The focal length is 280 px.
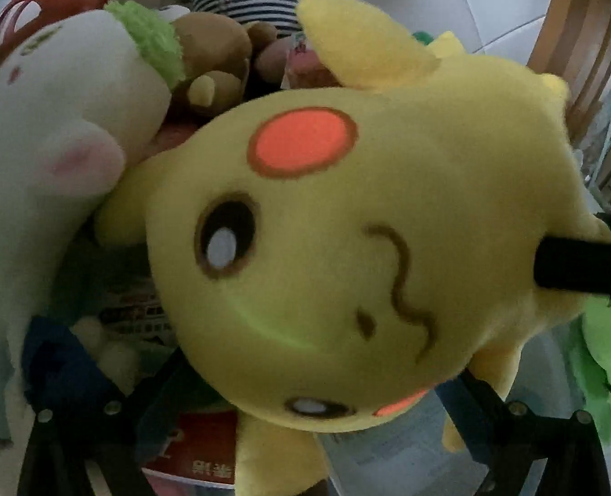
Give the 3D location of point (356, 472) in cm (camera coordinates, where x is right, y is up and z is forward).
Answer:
(2.5, -11.0, 10.2)

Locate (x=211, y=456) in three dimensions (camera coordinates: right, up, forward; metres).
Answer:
(-0.041, -0.088, 0.088)

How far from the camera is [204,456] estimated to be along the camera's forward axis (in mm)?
88

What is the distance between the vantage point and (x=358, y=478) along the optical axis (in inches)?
3.93

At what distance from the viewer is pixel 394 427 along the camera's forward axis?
0.116m

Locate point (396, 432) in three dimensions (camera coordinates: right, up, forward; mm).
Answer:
(47, -95, 115)

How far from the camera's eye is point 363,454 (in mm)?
108

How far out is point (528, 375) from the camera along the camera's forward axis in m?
0.145

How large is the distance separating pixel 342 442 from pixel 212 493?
7.9 centimetres

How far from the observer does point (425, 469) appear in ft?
0.334

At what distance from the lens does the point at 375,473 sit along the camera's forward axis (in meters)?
0.102

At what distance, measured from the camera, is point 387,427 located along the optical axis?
0.116 meters

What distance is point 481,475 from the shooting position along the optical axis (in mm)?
96
